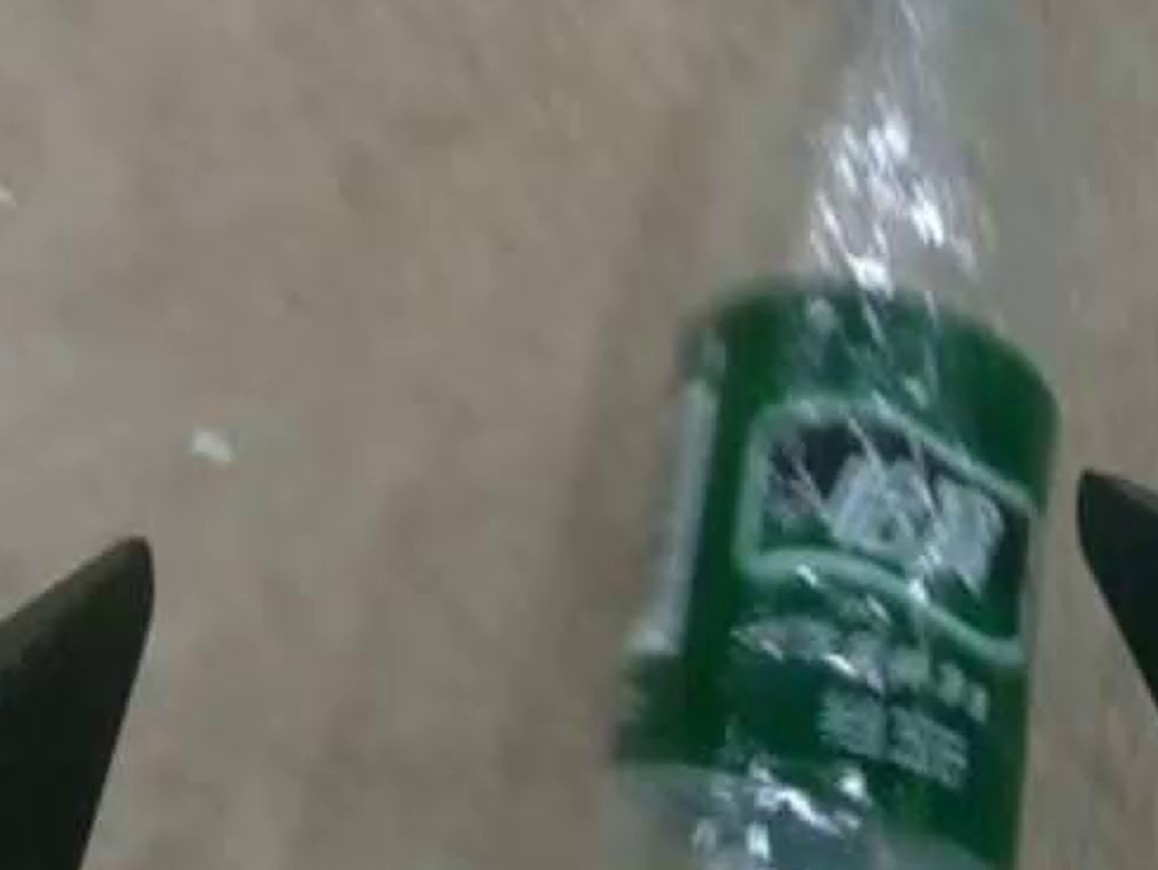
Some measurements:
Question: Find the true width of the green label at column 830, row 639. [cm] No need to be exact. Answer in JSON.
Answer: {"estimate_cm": 5}

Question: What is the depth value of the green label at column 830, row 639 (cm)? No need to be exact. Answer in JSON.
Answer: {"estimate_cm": 15}

